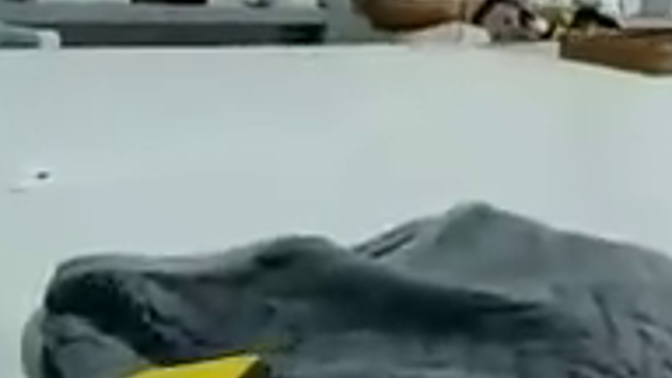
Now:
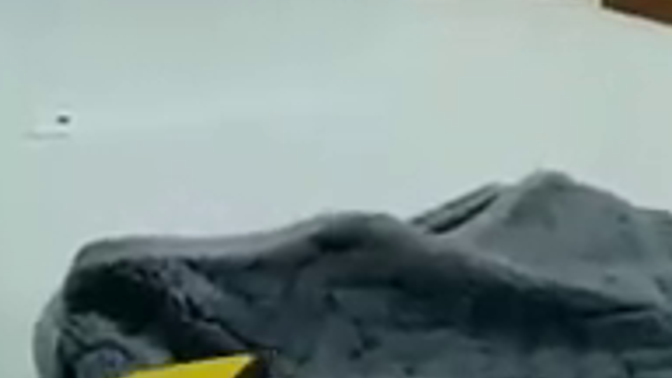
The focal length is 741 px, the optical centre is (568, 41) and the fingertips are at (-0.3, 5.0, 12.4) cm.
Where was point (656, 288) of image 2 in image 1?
[551, 292]
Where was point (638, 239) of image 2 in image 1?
[544, 255]
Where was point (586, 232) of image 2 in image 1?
[500, 251]
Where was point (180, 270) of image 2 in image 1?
[142, 281]
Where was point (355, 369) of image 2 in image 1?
[285, 357]
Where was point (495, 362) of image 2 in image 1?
[402, 351]
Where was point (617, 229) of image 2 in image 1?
[527, 247]
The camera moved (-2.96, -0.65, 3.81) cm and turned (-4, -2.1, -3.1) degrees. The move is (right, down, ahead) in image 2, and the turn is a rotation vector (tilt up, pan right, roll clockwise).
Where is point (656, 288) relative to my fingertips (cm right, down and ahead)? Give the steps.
Match in image 1: (551, 292)
Lens distortion: small
Corrected for the turn = (551, 292) rotated by (4, 2.1, 3.1) degrees = (566, 235)
Disparity in x = 566 − 656 = -90 px
Pixels from centre = 566 − 568 = -2 px
Depth = (focal length × move right − pixels from centre × move ahead) / disparity = (741 × (-2.96) − (-2) × 3.81) / (-90) = (-2193.36 − (-7.62)) / (-90) = -2185.74 / (-90) = 24.3 cm
Right of the camera ≈ 3.0 cm
Down from the camera ≈ 8.4 cm
Offset = (right, down, depth) − fingertips = (3.0, 8.4, 24.3) − (-0.3, 5.0, 12.4) = (3.3, 3.4, 11.9) cm
Between the fingers? no
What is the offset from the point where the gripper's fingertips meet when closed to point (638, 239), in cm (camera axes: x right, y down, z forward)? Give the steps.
Match in image 1: (544, 255)
Lens distortion: small
Corrected for the turn = (544, 255) rotated by (4, 2.1, 3.1) degrees = (561, 199)
Disparity in x = 561 − 638 = -77 px
Pixels from centre = 561 − 568 = -7 px
Depth = (focal length × move right − pixels from centre × move ahead) / disparity = (741 × (-2.96) − (-7) × 3.81) / (-77) = (-2193.36 − (-26.67)) / (-77) = -2166.69 / (-77) = 28.1 cm
Right of the camera ≈ 2.7 cm
Down from the camera ≈ 7.7 cm
Offset = (right, down, depth) − fingertips = (2.7, 7.7, 28.1) − (-0.3, 5.0, 12.4) = (3.0, 2.7, 15.7) cm
Between the fingers? no
